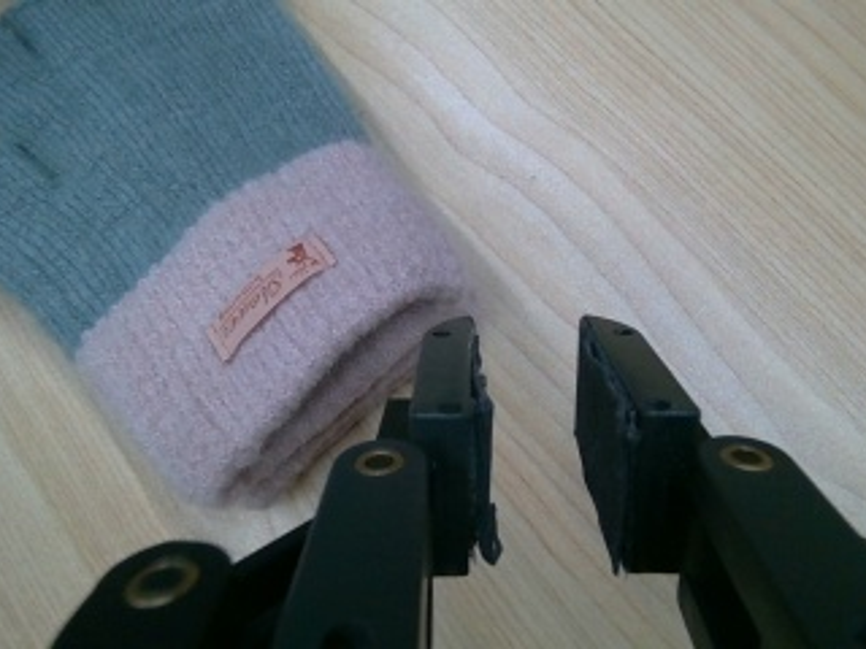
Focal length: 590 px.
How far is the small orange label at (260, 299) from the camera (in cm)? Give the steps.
Physical size ≈ 3.1 cm
Edge pixels: (214, 341), (323, 244)
Size in the image = √((323 − 214)² + (341 − 244)²) = 146 px
Distance = focal length × physical size ÷ size in the image = 590 × 3.1 ÷ 146 = 12.5 cm
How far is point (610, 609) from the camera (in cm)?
14.7
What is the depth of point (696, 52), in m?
0.19
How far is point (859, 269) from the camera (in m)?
0.17
